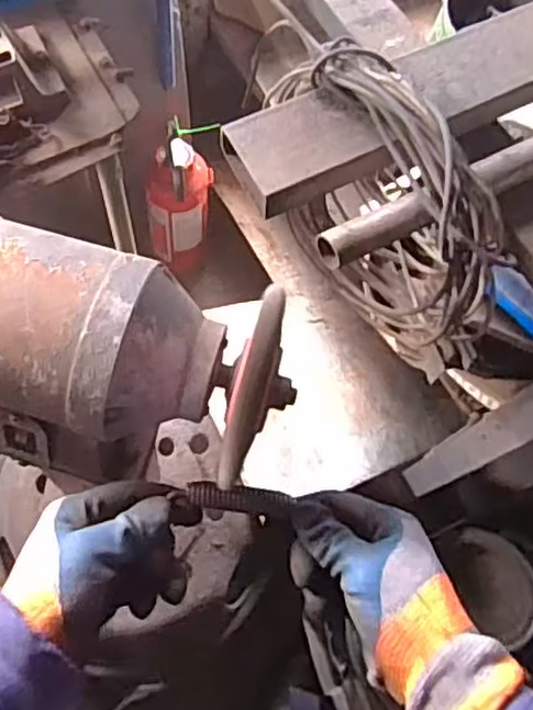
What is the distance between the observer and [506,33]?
0.786 meters

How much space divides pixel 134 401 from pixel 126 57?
93.2cm

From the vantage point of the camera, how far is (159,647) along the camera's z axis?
1168 mm

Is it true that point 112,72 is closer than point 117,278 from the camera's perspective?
No

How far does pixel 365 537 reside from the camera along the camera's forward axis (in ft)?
1.631

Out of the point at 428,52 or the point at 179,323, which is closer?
the point at 179,323

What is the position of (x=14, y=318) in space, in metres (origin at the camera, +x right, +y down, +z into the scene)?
(-0.157, -0.023, 0.432)

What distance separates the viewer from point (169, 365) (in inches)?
17.91

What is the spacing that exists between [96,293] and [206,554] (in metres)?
0.838

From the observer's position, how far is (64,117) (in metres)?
0.845

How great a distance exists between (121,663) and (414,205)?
838 mm

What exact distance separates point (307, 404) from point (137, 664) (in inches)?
19.78

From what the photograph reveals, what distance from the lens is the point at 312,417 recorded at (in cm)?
135.4

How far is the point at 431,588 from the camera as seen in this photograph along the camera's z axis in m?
0.462

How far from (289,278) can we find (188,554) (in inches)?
24.20

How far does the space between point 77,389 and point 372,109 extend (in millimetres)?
447

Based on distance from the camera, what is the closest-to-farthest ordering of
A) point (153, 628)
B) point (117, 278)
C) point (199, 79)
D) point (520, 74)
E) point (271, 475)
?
point (117, 278) → point (520, 74) → point (153, 628) → point (271, 475) → point (199, 79)

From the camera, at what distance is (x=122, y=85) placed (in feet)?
2.884

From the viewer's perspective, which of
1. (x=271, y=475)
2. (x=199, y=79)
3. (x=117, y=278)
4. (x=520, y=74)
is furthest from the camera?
(x=199, y=79)

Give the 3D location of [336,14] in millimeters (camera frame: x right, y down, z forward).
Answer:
(89, -423, 829)

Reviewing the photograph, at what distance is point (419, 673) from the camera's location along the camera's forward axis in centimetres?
44.9

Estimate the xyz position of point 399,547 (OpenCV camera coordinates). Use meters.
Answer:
(0.079, 0.113, 0.473)

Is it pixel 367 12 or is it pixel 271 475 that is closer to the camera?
pixel 367 12
